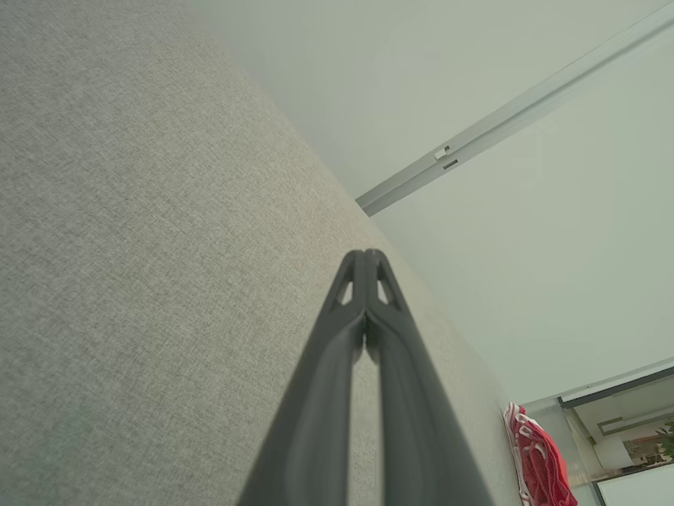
distance camera the spot at [439, 74]
Close to 65.4 centimetres.
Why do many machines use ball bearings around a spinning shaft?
Ball bearings reduce friction so the shaft can turn smoothly with less wear.
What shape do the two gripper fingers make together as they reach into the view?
Together they make a narrow, tapering wedge that comes to a blunt tip.
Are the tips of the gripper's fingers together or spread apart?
The fingertips are together, so the gripper looks closed.
So how far away from us is the garment seen at [540, 456] in this picture?
I'd estimate 49.8 centimetres.
what is distance of the spot at [232, 372] to the camera
Estimated at 20.7 centimetres.
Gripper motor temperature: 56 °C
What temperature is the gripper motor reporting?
56 °C
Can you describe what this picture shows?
A grey gripper points over a plain greyish-beige textured surface, with pale panels behind it and some red fabric with white edging at the lower right.
